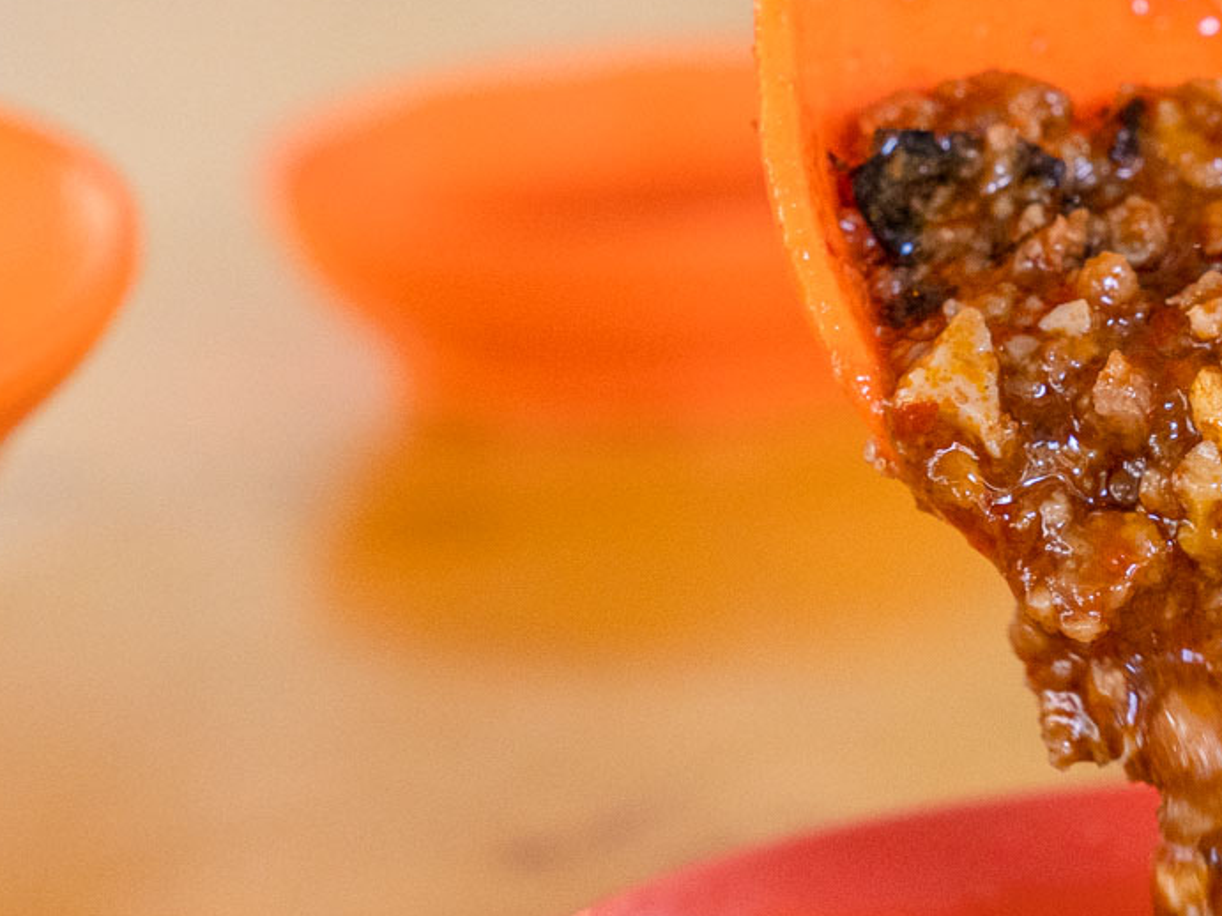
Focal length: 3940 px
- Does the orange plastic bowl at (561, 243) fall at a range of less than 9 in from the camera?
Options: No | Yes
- No
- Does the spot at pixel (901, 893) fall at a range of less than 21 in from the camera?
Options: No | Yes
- Yes
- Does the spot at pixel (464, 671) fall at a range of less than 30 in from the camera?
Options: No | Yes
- Yes
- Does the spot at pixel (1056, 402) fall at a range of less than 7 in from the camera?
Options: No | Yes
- No
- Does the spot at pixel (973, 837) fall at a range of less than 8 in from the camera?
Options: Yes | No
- No
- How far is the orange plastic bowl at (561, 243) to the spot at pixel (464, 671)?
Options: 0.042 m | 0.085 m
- 0.085 m
